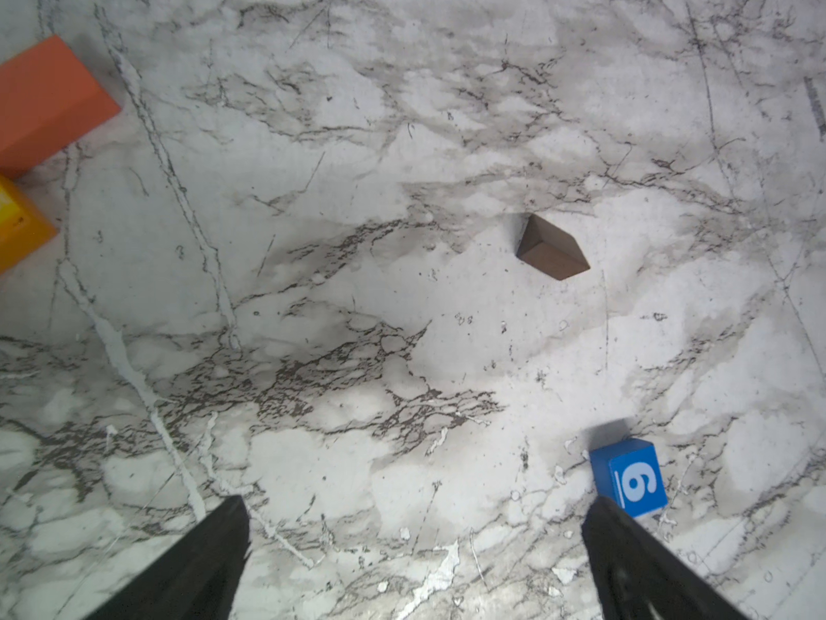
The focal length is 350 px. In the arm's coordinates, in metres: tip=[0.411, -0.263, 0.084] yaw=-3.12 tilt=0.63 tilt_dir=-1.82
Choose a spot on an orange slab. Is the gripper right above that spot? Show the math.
Orange slab: pixel (20, 102)
Spot straight below the gripper: (382, 452)
Gap right in the image ≈ -0.155 m
Gap up in the image ≈ 0.143 m
Image right, in the arm's axes = (cos(yaw), sin(yaw)) = (cos(-3.12), sin(-3.12)) = (-1.000, -0.022)
Image up, in the arm's axes = (-sin(yaw), cos(yaw)) = (0.022, -1.000)
Move = gap right · image right + gap up · image up = -0.155 · (-1.000, -0.022) + 0.143 · (0.022, -1.000) = (0.158, -0.140) m
Goal = tip + move = (0.411, -0.263) + (0.158, -0.140) = (0.569, -0.403) m
Length of the move = √(0.158² + (-0.140)²) = 0.211 m
Lined up (within 0.02 m)? 0.211 ≥ 0.02, so no
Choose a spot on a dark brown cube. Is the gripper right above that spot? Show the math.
Dark brown cube: pixel (552, 249)
Spot straight below the gripper: (382, 452)
Gap right in the image ≈ 0.080 m
Gap up in the image ≈ 0.092 m
Image right, in the arm's axes = (cos(yaw), sin(yaw)) = (cos(-3.12), sin(-3.12)) = (-1.000, -0.022)
Image up, in the arm's axes = (-sin(yaw), cos(yaw)) = (0.022, -1.000)
Move = gap right · image right + gap up · image up = 0.080 · (-1.000, -0.022) + 0.092 · (0.022, -1.000) = (-0.078, -0.094) m
Goal = tip + move = (0.411, -0.263) + (-0.078, -0.094) = (0.333, -0.357) m
Length of the move = √((-0.078)² + (-0.094)²) = 0.122 m
Lined up (within 0.02 m)? 0.122 ≥ 0.02, so no
